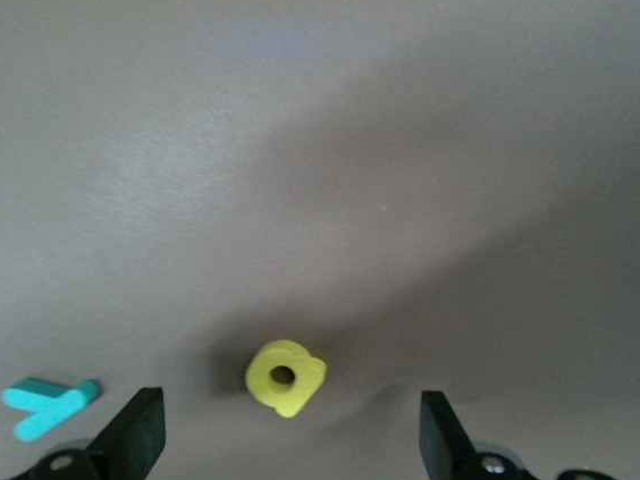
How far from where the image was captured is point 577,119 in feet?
0.465

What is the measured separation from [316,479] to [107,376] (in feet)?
0.305

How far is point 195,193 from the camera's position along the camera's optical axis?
15.6 cm

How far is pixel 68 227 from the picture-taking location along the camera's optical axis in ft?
0.530

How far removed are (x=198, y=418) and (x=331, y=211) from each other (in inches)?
3.88

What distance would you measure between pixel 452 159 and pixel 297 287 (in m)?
0.070

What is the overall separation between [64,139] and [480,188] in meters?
0.146

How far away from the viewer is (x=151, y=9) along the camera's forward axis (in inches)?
5.68

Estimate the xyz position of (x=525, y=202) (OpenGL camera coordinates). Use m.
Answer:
(0.070, 0.013, -0.148)

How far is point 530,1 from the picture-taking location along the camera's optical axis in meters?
0.136

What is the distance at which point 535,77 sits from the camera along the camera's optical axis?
14.0cm

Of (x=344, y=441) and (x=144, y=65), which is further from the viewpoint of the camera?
(x=344, y=441)

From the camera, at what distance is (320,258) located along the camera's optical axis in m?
0.157

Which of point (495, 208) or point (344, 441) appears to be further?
point (344, 441)

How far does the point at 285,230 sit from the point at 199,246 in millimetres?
32

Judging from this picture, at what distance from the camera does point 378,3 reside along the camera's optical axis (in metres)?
0.139

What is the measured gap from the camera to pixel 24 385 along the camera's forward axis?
172 millimetres

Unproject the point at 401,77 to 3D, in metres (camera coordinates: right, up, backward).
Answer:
(0.027, 0.053, -0.143)

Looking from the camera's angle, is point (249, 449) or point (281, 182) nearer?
point (281, 182)

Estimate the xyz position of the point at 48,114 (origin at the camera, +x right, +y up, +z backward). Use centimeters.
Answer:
(-9.5, 4.4, -15.4)

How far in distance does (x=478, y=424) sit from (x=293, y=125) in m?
0.131
